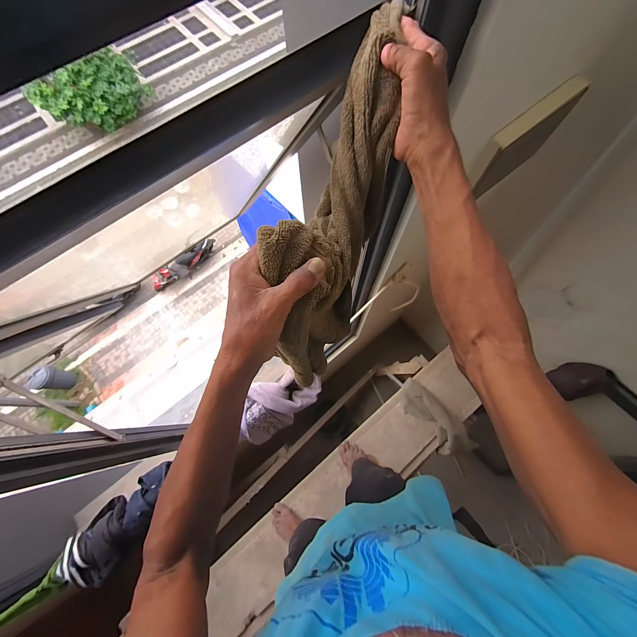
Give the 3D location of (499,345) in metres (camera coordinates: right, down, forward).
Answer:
(0.186, 0.028, 0.282)

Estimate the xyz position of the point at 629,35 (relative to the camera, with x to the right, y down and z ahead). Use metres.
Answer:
(0.618, -0.561, 0.546)

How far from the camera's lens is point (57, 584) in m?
0.83

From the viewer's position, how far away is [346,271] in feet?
1.13

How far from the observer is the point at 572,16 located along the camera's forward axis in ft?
1.94

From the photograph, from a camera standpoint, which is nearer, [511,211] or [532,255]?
[511,211]

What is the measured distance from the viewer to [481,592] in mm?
181

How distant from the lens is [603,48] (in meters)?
0.58

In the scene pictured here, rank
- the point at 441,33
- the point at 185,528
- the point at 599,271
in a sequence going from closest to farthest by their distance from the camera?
the point at 185,528 < the point at 441,33 < the point at 599,271

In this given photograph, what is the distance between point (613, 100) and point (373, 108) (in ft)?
2.35

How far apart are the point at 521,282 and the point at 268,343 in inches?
52.91

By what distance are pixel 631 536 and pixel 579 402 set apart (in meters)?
1.53

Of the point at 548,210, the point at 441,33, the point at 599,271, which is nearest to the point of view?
the point at 441,33

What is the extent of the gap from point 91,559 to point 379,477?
3.233 ft

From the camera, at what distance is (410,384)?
4.090ft

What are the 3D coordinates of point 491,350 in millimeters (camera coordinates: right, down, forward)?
(178, 33, 284)

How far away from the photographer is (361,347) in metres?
2.15

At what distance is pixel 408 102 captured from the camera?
280mm

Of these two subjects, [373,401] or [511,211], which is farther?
[373,401]

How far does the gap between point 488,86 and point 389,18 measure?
2.224ft

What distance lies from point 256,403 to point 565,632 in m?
0.96

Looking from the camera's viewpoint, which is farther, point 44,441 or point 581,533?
point 44,441

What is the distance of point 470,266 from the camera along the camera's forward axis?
0.941ft
